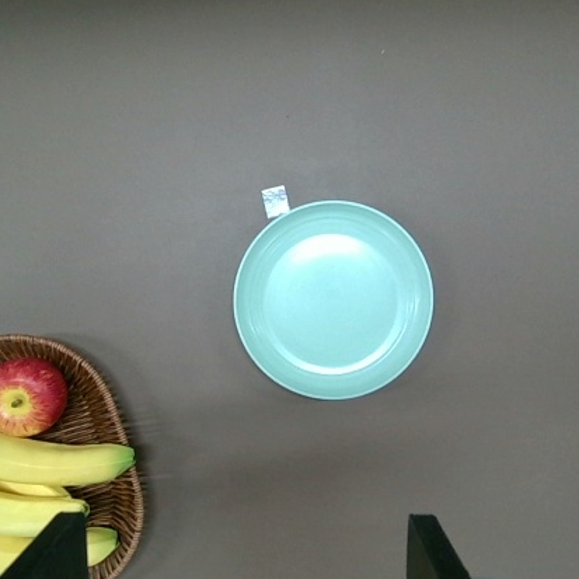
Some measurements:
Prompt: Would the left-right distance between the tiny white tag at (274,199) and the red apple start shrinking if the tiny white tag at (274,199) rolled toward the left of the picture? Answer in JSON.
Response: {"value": "yes"}

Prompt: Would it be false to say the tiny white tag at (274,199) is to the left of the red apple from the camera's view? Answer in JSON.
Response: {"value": "yes"}

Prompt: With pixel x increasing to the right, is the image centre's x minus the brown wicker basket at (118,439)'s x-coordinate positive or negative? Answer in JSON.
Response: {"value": "positive"}

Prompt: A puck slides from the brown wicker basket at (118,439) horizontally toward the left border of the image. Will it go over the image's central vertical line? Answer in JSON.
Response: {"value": "no"}

